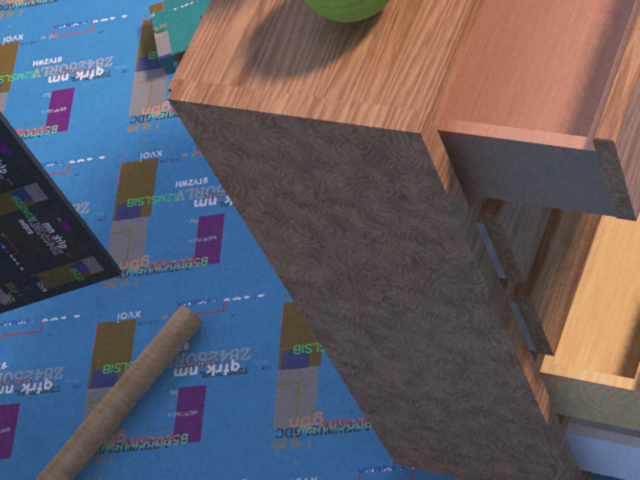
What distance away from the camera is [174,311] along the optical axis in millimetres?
1493

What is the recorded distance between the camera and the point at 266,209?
103.3cm

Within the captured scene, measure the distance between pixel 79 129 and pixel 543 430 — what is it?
0.660m

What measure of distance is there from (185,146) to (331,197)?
2.046ft

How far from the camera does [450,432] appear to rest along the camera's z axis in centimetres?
124.2

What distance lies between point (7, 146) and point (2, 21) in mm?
532

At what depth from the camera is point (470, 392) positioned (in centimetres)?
116.4

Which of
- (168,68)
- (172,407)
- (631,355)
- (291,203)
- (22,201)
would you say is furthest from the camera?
(168,68)

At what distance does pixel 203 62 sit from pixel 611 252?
16.64 inches

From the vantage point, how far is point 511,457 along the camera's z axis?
124.1cm

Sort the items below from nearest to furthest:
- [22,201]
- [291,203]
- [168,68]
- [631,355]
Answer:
[291,203] < [631,355] < [22,201] < [168,68]

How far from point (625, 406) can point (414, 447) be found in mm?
206

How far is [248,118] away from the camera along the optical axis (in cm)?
94.2

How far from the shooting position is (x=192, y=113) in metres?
0.961

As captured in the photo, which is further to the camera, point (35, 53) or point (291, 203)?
point (35, 53)

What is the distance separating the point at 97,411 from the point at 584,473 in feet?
1.377

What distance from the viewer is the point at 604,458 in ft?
4.073

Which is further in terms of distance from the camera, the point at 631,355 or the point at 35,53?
the point at 35,53

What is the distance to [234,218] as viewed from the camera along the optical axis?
5.016 feet

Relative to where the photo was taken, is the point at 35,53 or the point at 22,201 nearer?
the point at 22,201

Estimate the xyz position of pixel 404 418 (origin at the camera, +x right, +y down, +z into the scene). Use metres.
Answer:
(0.063, 0.133, 1.252)

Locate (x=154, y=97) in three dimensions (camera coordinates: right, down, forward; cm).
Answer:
(-16.1, -13.9, 164.0)

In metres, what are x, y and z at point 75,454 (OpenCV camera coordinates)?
(-0.206, 0.180, 1.414)
